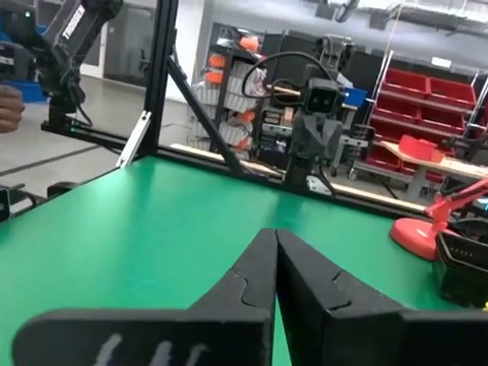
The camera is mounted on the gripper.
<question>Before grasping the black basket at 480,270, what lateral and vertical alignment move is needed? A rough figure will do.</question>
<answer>Right: 11 inches, then down: 7 inches.</answer>
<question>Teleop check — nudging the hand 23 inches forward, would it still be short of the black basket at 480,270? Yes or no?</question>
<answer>No.</answer>
